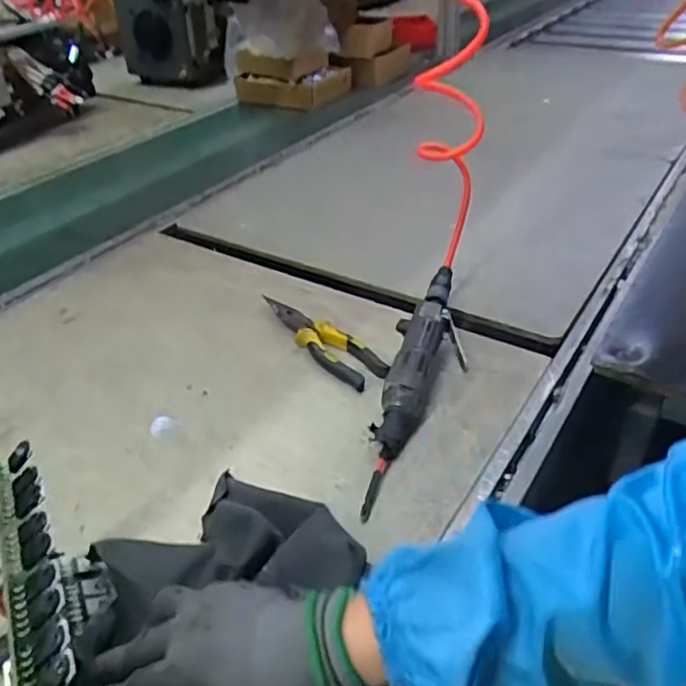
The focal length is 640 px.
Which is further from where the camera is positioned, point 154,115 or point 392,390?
point 154,115

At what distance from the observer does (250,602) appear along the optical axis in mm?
380

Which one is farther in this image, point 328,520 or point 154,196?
point 154,196

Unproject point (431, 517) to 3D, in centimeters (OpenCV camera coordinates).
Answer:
(7.2, 14.1, 51.6)

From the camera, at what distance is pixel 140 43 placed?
1.661 meters

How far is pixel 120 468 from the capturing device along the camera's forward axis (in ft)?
1.868

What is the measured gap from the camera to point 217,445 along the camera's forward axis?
592mm

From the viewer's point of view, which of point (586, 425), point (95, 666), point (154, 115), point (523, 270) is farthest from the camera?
point (154, 115)

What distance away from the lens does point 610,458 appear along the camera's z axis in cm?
69.2

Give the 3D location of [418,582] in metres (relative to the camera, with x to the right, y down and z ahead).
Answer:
(0.042, 0.132, 0.351)

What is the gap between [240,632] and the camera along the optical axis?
358 mm

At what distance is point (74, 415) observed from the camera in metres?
0.638

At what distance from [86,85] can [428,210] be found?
84.7 cm

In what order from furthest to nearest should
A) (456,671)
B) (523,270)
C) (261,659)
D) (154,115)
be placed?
1. (154,115)
2. (523,270)
3. (261,659)
4. (456,671)

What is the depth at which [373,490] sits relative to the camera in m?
0.536

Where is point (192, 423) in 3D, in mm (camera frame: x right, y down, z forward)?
(-148, 79, 623)

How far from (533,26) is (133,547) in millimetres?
1970

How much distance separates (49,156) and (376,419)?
0.996 meters

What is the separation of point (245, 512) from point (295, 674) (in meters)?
0.157

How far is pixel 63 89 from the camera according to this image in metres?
1.349

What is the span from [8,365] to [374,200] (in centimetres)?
82.5

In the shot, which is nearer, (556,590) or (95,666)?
(556,590)

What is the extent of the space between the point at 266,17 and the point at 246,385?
97.4 centimetres
